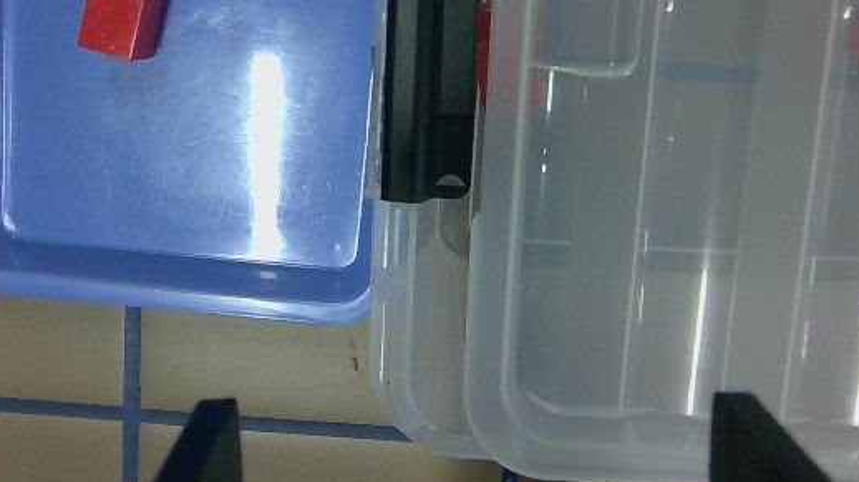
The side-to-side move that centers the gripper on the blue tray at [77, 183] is 21.3 cm to the left.
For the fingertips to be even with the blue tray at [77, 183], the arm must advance 29.6 cm.
